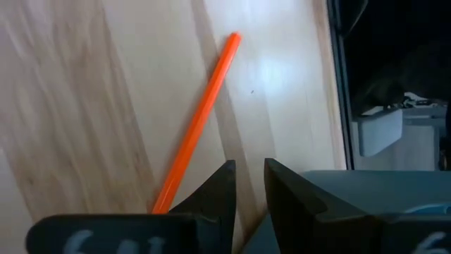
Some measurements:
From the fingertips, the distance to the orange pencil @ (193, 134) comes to 3.7 cm.
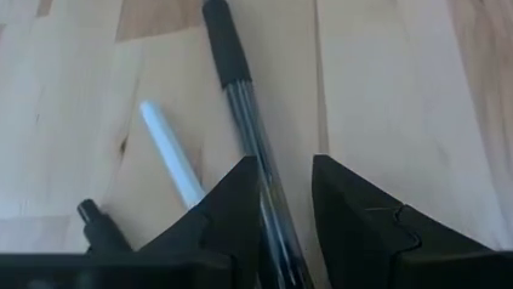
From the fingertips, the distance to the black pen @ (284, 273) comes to 2.8 cm.
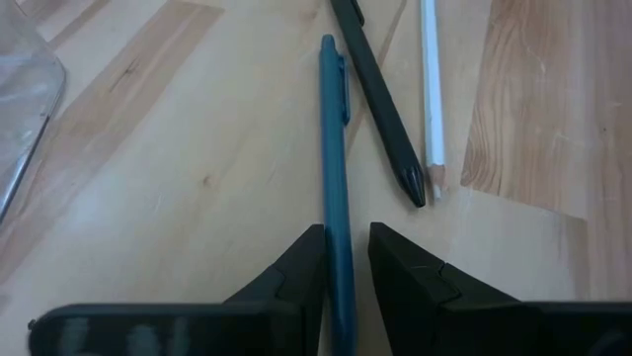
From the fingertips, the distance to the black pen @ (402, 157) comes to 3.6 cm.
